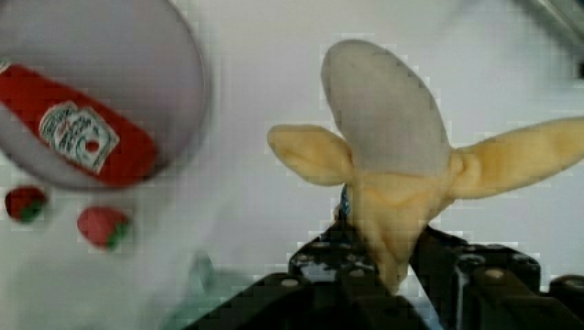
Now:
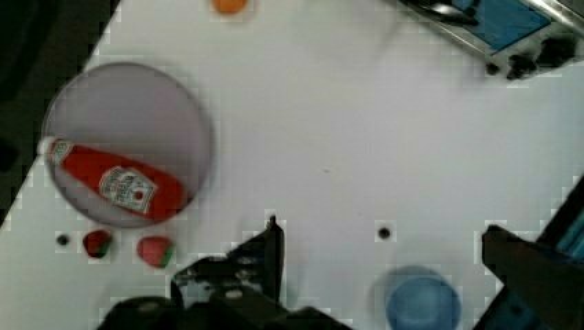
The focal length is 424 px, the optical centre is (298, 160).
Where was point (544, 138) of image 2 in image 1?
out of view
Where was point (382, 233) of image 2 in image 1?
hidden
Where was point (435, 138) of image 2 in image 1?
hidden
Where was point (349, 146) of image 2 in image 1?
hidden
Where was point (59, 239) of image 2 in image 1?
out of view
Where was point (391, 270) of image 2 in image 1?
out of view
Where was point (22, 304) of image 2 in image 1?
out of view
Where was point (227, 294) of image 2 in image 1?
on the gripper
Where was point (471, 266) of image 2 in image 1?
out of view
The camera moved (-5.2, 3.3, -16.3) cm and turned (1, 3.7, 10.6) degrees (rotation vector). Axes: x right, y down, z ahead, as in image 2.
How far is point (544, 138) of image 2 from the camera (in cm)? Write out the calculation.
Match in image 1: out of view, so can't triangulate
Estimated depth ≈ 64.4 cm
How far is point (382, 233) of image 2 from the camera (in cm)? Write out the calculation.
Match in image 1: hidden, so can't triangulate
Estimated depth ≈ 62.4 cm
